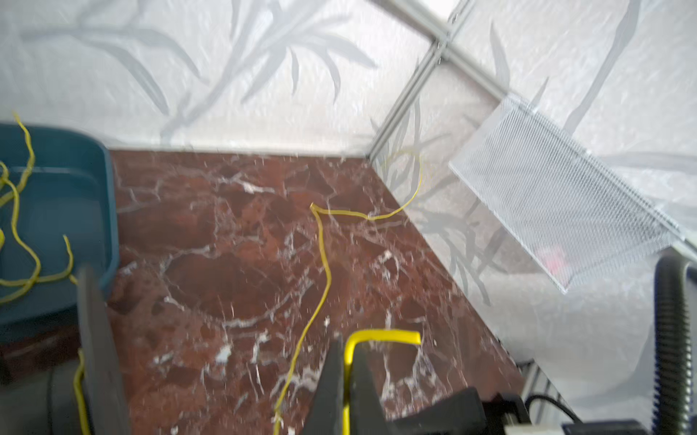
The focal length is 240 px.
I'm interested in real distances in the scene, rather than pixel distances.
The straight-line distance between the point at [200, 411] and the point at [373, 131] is 774 mm.
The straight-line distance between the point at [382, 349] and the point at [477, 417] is 291 mm.
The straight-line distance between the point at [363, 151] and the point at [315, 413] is 859 mm.
